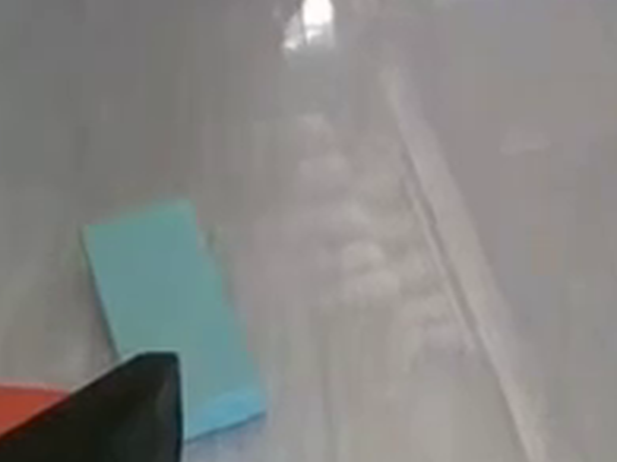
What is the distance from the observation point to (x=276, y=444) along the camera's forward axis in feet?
0.807

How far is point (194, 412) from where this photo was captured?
239 mm

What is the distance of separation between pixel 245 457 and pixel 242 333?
0.034m

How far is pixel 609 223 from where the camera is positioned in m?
0.276

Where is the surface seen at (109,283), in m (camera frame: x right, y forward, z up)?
(-0.049, 0.259, -0.013)

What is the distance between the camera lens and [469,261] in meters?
0.272

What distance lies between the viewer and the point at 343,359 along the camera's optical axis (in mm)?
258

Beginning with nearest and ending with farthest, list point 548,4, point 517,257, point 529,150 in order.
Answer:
point 517,257 < point 529,150 < point 548,4

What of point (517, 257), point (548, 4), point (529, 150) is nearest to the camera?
point (517, 257)

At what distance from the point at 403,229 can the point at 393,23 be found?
80 mm

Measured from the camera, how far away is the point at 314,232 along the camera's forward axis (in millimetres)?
281

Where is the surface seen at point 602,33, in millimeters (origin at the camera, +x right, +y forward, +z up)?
(92, 319, 62)

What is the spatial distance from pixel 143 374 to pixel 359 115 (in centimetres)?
21.5

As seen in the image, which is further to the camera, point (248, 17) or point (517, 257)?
point (248, 17)

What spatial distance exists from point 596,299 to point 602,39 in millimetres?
96

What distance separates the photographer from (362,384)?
253 millimetres

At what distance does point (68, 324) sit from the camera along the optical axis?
0.883 ft

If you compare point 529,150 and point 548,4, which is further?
point 548,4

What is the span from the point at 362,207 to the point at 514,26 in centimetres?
8.5

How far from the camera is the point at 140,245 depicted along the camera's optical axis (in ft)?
0.870

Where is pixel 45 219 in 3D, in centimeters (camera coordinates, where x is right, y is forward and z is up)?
(-7.3, 29.0, 0.3)

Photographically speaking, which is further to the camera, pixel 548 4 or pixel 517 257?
pixel 548 4

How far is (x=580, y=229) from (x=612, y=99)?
5.0 centimetres
